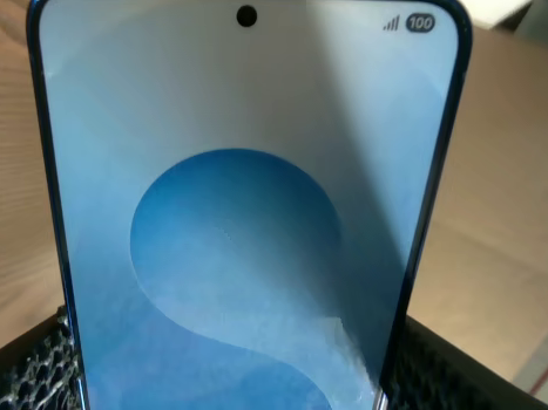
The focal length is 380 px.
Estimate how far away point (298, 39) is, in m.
0.066
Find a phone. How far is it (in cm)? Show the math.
Location: (248, 106)
Endpoints: (51, 199), (432, 199)
Apparent span = 432 − 51 = 381 px
Real span ≈ 7.6 cm
Distance = focal length × real span / apparent span = 380 × 7.6 / 381 = 7.6 cm
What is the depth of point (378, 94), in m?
0.069
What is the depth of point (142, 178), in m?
0.075
